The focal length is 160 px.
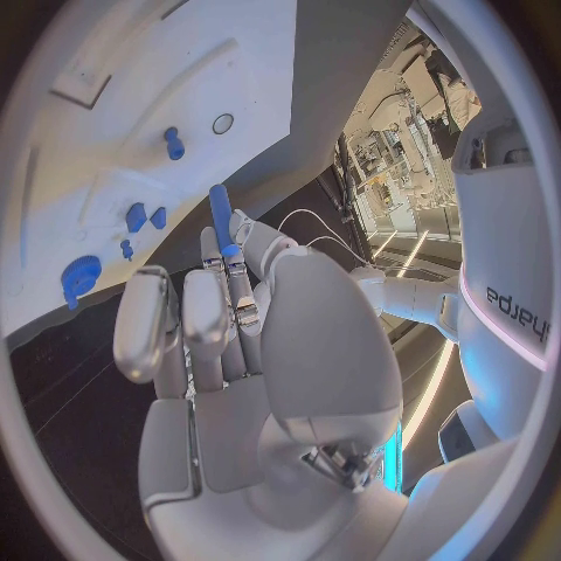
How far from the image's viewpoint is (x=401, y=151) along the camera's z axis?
208.8 cm

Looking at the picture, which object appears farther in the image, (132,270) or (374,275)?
(374,275)

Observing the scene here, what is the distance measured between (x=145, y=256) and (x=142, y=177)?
19.6 cm

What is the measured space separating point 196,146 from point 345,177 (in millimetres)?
620

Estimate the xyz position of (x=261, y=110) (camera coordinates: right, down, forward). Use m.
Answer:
(-0.015, -0.150, 0.136)

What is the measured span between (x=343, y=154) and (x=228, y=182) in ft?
1.726

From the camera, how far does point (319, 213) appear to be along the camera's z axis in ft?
2.111

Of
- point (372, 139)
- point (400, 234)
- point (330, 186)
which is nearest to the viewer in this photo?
point (330, 186)

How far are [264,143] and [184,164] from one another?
0.123 meters

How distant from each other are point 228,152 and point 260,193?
0.232m

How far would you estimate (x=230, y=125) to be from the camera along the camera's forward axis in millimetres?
130

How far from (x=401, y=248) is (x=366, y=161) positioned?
7.027 ft

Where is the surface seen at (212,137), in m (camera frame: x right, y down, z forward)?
(-0.064, -0.115, 0.128)

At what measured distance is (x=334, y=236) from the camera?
26.20 inches

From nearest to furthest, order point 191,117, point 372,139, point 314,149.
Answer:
point 191,117, point 314,149, point 372,139

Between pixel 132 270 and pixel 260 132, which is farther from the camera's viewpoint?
pixel 132 270

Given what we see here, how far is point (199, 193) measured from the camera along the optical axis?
0.686 ft

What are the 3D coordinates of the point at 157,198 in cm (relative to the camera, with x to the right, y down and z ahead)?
(-13.7, -7.6, 14.5)

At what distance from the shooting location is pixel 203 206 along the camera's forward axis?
0.856 ft

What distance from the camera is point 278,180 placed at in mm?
386

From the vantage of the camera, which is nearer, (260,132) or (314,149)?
(260,132)

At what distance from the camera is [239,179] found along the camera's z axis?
0.258 m

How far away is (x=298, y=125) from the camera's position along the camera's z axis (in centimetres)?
20.2
